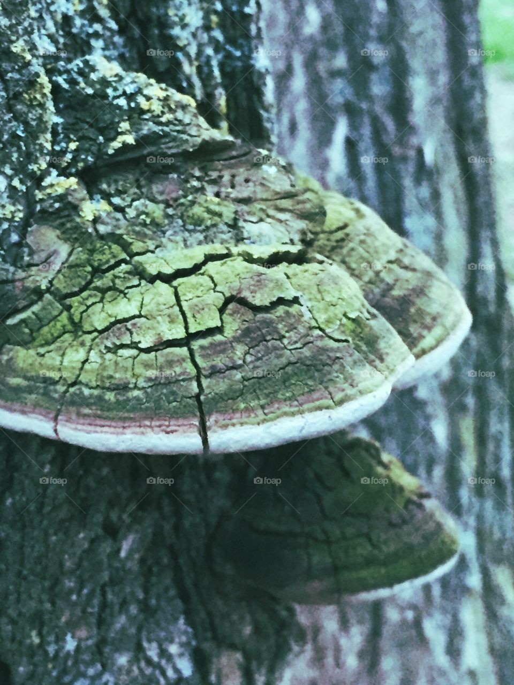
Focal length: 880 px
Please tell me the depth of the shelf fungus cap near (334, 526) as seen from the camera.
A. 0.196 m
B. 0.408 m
B.

